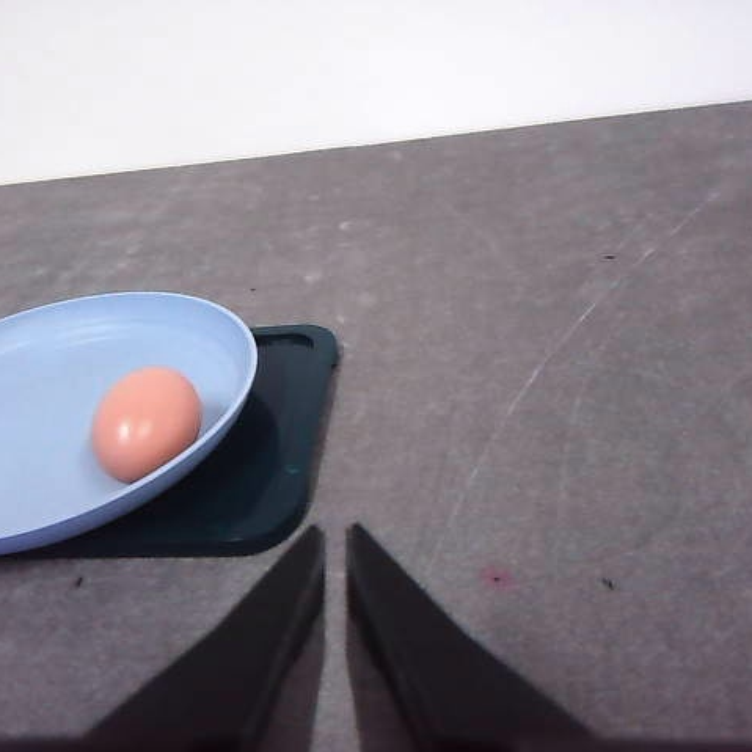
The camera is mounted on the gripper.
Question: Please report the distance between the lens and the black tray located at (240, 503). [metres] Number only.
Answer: 0.294

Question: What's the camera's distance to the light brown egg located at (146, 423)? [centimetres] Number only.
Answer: 29.0

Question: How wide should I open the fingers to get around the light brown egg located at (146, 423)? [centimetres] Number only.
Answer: 4.8

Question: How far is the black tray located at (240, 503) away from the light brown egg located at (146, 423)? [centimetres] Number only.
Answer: 5.1

